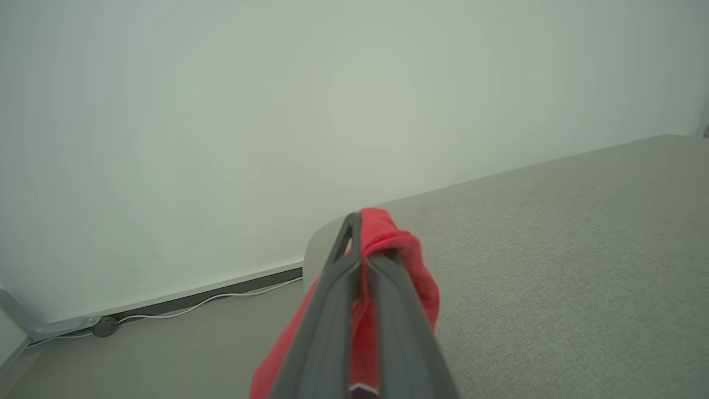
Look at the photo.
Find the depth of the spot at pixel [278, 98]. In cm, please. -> 66.9
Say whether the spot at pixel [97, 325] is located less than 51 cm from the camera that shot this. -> No.
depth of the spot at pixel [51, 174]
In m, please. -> 0.629
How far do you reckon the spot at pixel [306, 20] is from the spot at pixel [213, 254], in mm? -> 681
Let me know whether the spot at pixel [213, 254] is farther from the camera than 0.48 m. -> Yes.
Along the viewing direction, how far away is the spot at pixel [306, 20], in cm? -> 60.3
